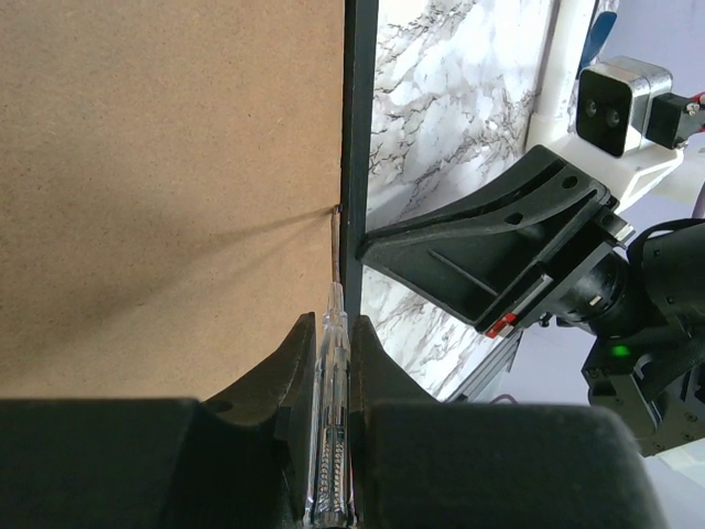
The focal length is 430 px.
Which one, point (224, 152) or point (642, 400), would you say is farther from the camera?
point (642, 400)

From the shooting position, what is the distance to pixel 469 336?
526mm

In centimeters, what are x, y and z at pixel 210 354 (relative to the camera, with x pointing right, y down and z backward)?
(-6.2, 3.6, -18.3)

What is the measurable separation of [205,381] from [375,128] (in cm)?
14.8

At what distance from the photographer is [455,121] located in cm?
29.3

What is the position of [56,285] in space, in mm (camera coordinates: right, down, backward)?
(-88, 5, -126)

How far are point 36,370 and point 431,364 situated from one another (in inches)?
14.44

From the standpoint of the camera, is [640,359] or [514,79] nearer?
[640,359]

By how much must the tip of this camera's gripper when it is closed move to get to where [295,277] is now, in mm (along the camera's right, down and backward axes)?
(-22, -15, -59)

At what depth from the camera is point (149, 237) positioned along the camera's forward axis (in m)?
0.143

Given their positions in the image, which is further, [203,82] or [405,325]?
[405,325]

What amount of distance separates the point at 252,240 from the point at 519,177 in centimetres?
15.2

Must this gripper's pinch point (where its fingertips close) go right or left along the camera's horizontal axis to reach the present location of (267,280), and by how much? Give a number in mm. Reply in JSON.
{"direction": "left", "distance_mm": 33}

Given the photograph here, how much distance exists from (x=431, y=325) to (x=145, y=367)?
11.22 inches

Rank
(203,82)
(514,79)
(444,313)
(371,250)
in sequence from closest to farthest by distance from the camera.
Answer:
(203,82)
(371,250)
(514,79)
(444,313)

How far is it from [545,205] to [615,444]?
0.676ft

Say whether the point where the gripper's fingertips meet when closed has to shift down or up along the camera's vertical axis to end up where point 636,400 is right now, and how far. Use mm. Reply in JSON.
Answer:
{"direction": "down", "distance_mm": 67}

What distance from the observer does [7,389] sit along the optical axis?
0.125 m

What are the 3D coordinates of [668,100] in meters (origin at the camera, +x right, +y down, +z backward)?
(0.152, -0.082, -0.208)

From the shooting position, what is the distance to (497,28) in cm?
29.1

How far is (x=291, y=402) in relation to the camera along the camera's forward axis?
0.075 m

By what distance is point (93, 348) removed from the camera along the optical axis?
141mm

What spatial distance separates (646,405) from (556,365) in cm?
47.6

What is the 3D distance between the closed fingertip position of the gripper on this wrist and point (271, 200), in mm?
63

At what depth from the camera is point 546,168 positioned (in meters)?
0.235

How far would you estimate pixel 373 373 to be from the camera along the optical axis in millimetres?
92

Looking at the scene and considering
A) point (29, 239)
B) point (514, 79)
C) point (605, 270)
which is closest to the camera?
point (29, 239)
